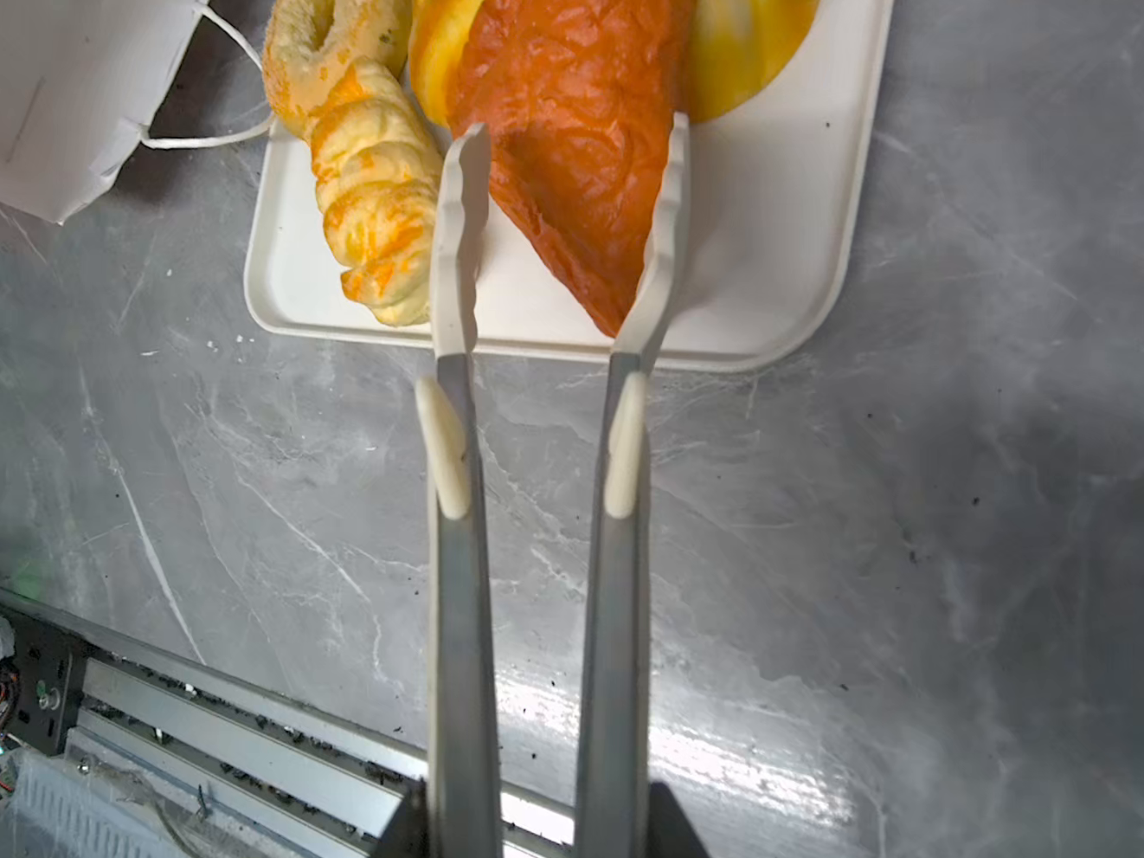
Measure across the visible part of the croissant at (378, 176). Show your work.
Real span ≈ 11.4 cm
Opposite edges: (361, 58), (401, 326)
Apparent span = √((401 − 361)² + (326 − 58)²) = 271 px
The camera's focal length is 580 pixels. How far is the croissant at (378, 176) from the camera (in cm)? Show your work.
Distance from the camera = focal length × real span / apparent span = 580 × 11.4 / 271 = 24.4 cm
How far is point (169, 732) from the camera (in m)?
0.345
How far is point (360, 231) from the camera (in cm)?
24.7
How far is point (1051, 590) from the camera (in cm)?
17.3
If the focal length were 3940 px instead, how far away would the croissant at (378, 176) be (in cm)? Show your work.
Distance from the camera = focal length × real span / apparent span = 3940 × 11.4 / 271 = 165.7 cm
